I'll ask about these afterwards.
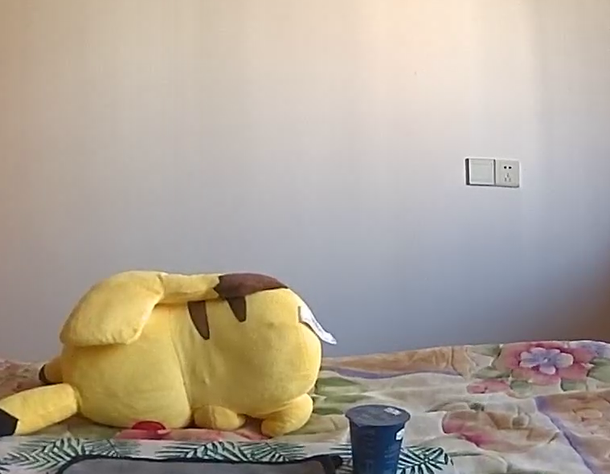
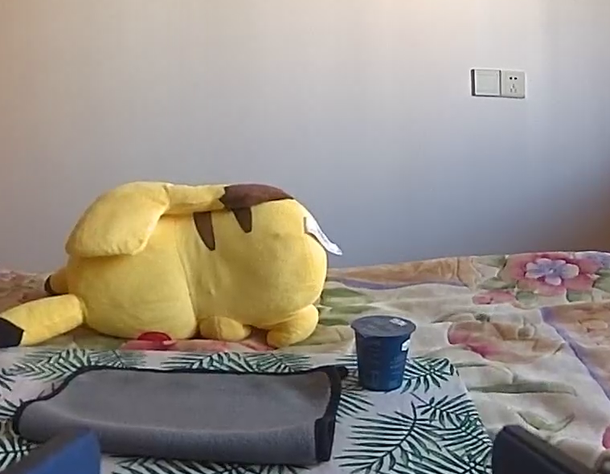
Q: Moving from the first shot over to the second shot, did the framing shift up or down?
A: down
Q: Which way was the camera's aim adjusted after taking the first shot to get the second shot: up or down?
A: down
